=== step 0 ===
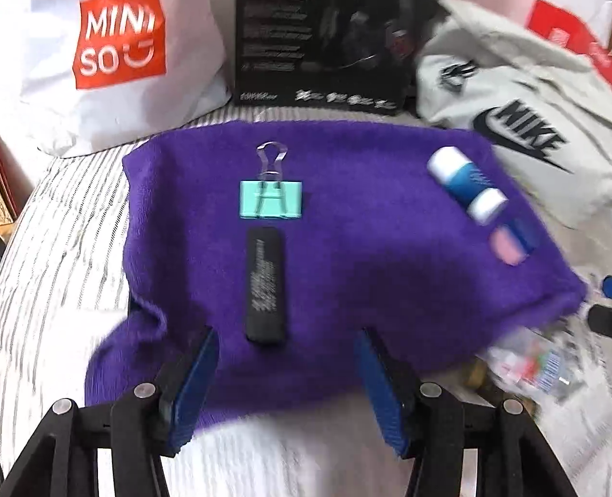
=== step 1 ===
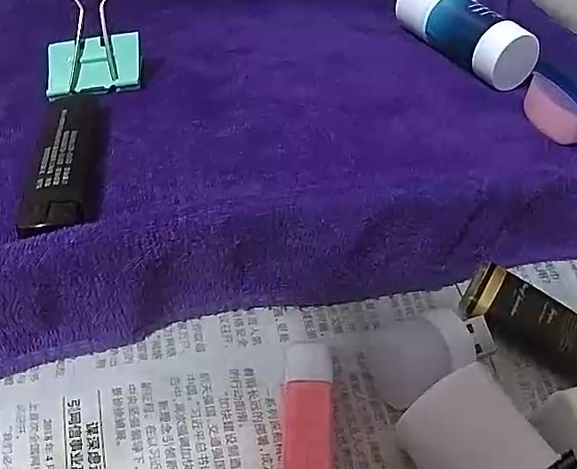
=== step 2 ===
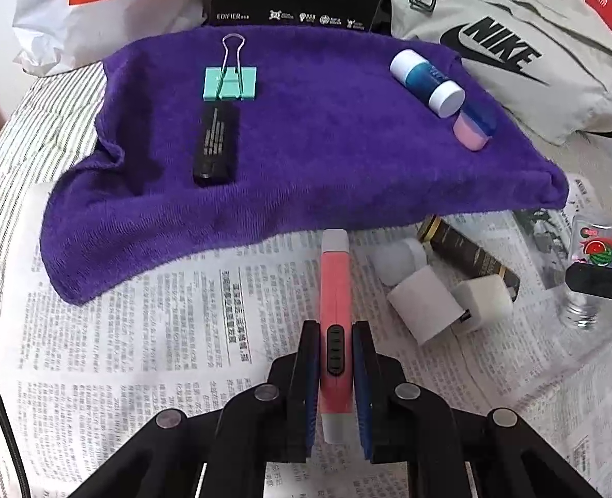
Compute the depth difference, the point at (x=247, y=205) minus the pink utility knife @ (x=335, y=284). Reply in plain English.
The point at (x=247, y=205) sits 22 millimetres further back.
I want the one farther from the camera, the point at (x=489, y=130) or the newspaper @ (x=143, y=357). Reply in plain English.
The point at (x=489, y=130), it's more distant.
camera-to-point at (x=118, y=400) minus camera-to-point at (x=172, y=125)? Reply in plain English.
I'd say -87 millimetres.
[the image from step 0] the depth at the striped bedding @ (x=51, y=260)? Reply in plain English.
Its depth is about 173 millimetres.
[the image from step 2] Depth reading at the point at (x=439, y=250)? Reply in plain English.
The depth is 182 millimetres.
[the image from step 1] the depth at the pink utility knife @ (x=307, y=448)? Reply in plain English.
Somewhere near 115 millimetres.
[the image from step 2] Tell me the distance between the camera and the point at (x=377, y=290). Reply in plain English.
It's roughly 169 millimetres from the lens.
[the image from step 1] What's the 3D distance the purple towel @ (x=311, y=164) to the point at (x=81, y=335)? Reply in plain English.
Estimated: 102 millimetres.
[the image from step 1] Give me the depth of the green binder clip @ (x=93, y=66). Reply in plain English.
224 millimetres from the camera.
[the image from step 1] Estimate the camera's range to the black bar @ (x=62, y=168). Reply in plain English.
Roughly 174 millimetres.
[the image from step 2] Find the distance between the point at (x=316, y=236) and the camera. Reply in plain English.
I'd say 180 millimetres.
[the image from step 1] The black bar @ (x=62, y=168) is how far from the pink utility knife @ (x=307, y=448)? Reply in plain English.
Roughly 123 millimetres in a straight line.
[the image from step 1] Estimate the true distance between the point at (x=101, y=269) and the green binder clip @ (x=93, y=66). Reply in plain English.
Roughly 136 millimetres.
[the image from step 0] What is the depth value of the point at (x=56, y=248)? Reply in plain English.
Its depth is about 179 millimetres.
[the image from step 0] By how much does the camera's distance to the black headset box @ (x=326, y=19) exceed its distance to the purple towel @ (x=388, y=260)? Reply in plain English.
Roughly 33 millimetres.
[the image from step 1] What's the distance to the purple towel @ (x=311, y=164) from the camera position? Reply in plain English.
198 millimetres.
